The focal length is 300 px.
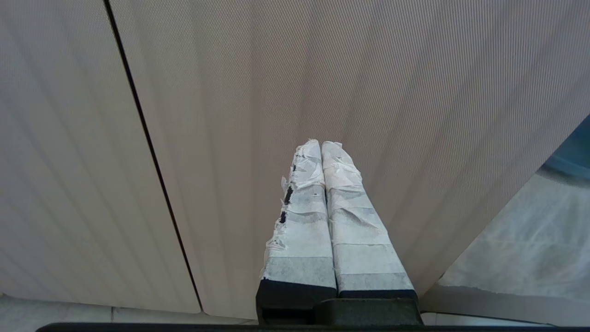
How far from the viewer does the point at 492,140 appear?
0.293m

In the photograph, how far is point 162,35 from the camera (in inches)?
9.37

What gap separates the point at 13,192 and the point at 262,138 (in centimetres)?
35.9

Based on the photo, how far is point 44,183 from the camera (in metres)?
0.375

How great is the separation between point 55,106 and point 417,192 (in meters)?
0.388

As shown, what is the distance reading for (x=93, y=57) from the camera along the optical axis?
25.3 cm

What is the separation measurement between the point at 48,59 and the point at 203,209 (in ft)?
0.708

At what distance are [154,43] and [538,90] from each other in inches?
12.72

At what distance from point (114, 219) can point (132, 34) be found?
0.926 ft

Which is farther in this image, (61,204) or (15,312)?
(15,312)

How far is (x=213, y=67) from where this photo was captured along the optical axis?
0.832 ft

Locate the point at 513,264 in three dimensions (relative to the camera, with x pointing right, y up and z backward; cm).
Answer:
(31.3, -13.9, -43.7)

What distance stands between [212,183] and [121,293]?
1.491 ft

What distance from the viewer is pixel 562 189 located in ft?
1.325

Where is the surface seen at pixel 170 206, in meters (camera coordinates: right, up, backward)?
(-0.169, -0.049, -0.397)

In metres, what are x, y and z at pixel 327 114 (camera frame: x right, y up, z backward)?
(0.028, 0.051, -0.280)

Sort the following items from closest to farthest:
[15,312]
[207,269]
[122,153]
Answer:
[122,153], [207,269], [15,312]

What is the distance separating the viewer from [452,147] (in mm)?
301

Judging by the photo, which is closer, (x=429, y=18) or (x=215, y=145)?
(x=429, y=18)

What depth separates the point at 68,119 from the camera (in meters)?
0.300

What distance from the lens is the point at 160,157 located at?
12.84 inches

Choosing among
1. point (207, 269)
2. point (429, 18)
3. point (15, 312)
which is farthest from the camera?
point (15, 312)

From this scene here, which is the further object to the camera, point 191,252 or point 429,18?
point 191,252
